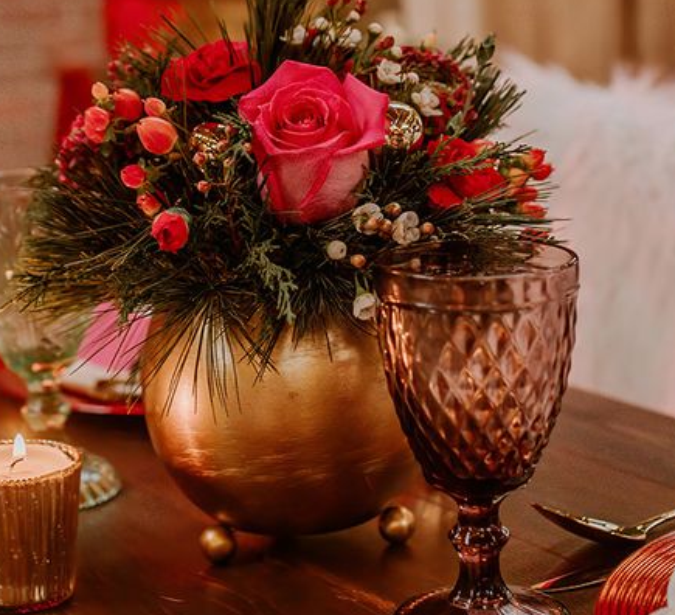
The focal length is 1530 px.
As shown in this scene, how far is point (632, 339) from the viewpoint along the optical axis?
1600mm

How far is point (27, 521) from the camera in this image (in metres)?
0.82

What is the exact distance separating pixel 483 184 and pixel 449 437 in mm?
177

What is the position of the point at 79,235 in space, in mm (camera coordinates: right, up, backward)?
(-150, 42, -892)

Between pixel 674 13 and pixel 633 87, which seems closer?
pixel 633 87

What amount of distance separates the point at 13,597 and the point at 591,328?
35.9 inches

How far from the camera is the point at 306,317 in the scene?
83cm

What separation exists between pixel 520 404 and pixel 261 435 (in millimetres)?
172

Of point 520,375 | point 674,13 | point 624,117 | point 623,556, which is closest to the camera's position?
point 520,375

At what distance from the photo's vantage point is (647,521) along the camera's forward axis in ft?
2.97

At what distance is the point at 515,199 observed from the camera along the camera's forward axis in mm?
867

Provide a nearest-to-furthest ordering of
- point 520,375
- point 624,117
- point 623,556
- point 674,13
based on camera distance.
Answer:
point 520,375, point 623,556, point 624,117, point 674,13

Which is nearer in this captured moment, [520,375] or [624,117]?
[520,375]

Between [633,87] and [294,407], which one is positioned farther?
[633,87]

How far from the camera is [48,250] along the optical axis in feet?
2.97

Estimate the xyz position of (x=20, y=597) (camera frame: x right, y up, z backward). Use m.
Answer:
(-0.17, -0.16, -0.83)

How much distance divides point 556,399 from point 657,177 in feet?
2.86

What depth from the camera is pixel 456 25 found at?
4.39 meters

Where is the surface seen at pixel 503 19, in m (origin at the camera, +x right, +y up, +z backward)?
(0.48, 0.84, -4.44)

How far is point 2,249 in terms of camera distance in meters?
1.10

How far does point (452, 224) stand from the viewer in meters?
0.85

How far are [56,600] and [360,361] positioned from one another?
211mm

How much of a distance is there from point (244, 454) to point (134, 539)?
0.13 metres
